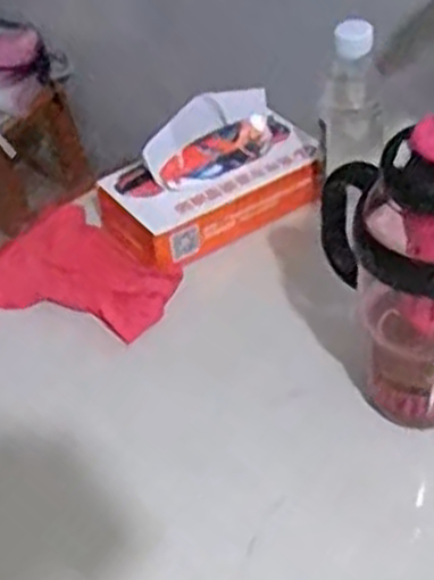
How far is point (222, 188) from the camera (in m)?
0.81
